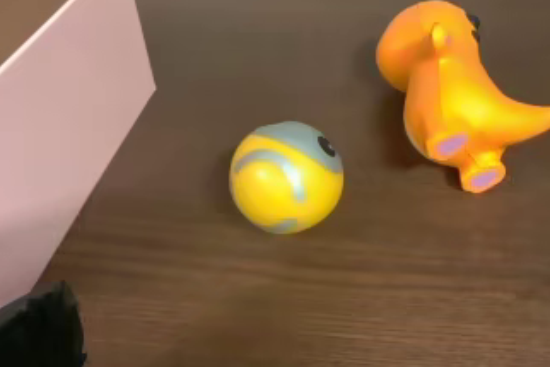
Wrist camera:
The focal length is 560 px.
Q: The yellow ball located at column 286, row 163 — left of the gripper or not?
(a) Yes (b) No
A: (a) Yes
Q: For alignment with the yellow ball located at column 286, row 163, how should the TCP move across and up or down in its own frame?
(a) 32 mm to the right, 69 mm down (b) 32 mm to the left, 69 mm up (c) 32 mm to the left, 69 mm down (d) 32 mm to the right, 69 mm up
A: (c) 32 mm to the left, 69 mm down
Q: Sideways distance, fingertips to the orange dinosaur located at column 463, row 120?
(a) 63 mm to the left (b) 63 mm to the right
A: (b) 63 mm to the right
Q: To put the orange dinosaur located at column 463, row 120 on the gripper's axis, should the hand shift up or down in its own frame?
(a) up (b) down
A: (b) down
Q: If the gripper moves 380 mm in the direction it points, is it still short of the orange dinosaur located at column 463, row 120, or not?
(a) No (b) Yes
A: (a) No
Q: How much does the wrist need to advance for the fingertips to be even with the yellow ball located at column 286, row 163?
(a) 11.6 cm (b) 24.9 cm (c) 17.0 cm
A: (c) 17.0 cm
